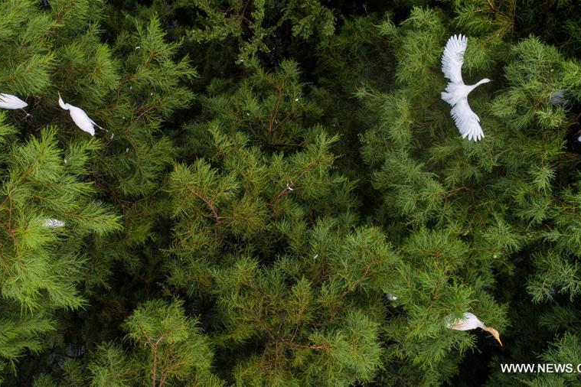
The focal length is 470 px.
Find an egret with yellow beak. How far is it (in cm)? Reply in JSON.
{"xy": [470, 324], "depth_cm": 401.6}
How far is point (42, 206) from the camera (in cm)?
350.9
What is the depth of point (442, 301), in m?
3.865
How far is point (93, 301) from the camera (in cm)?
556.9
